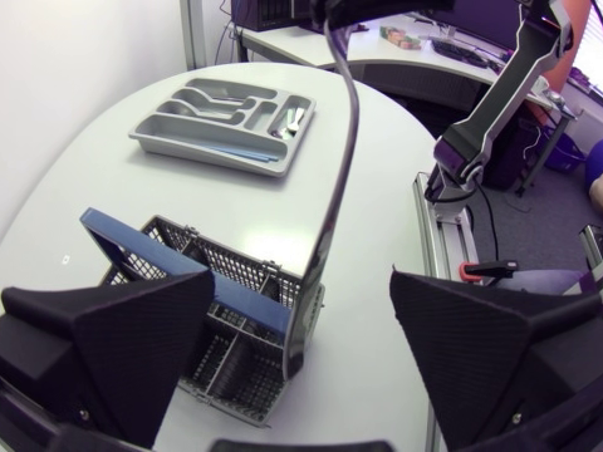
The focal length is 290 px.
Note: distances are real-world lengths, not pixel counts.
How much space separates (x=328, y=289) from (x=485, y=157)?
0.307 meters

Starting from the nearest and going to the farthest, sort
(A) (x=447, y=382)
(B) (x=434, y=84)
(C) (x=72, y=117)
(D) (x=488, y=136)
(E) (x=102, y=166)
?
1. (A) (x=447, y=382)
2. (D) (x=488, y=136)
3. (E) (x=102, y=166)
4. (C) (x=72, y=117)
5. (B) (x=434, y=84)

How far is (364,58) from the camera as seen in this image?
37.84 inches

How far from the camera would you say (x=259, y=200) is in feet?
1.609

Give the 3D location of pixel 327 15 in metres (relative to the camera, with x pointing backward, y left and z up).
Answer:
(-0.080, -0.009, 0.074)

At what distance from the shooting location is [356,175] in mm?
544

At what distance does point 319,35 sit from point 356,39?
0.177 meters

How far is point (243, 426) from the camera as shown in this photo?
28.0 centimetres

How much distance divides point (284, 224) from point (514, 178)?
5.868 feet

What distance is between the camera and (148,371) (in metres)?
0.060

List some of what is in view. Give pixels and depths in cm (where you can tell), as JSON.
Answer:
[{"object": "cutlery", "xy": [294, 122], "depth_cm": 62.2}, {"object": "basket", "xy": [226, 345]}, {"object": "organizer", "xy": [168, 136]}]

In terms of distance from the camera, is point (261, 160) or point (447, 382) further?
point (261, 160)

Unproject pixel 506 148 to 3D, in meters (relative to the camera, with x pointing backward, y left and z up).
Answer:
(-1.328, -1.224, 0.434)

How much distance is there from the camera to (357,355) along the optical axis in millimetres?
343

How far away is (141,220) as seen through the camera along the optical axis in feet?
1.472

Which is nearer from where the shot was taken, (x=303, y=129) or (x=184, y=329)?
(x=184, y=329)

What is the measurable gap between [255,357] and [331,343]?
0.099 metres

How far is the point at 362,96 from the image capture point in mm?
749
